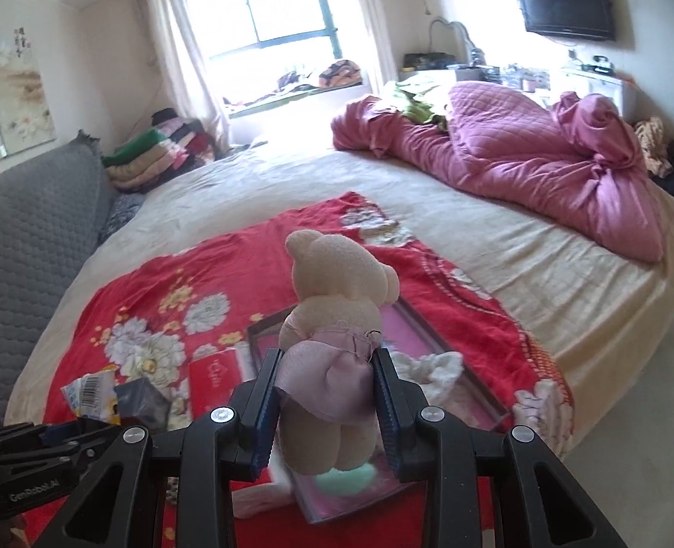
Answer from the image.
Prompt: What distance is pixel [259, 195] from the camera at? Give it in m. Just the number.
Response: 0.989

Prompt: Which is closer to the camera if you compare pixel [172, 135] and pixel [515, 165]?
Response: pixel [515, 165]

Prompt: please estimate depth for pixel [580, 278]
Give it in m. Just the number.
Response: 0.395

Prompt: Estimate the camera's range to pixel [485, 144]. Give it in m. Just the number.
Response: 0.680

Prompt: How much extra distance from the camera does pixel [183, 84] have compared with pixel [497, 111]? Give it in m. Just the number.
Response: 1.256

